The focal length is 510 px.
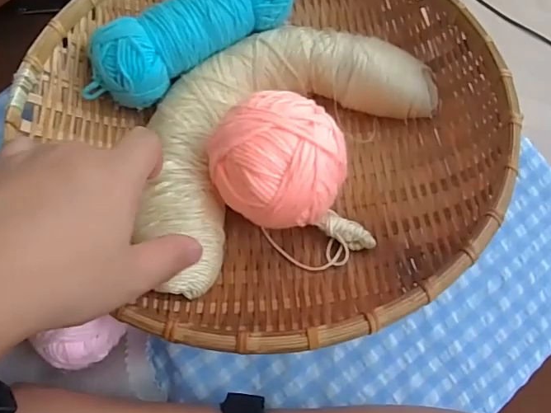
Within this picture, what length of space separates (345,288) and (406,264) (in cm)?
4.1

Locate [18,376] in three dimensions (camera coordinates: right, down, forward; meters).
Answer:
(-0.164, 0.110, 0.285)

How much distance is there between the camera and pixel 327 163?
277mm

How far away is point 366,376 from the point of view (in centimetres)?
30.2

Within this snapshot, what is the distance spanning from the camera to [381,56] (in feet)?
1.098

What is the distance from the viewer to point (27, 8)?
39.9cm

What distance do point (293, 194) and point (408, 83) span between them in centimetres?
12.5

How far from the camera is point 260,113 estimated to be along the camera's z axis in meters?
0.276

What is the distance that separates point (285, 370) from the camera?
302 millimetres

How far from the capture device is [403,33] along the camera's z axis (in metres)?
0.358

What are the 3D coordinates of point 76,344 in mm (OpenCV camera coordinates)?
(-104, 73, 246)

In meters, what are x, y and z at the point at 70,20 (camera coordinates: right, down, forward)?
(-0.137, -0.131, 0.313)

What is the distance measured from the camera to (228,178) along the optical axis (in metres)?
0.281

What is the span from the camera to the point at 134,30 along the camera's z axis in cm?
30.3
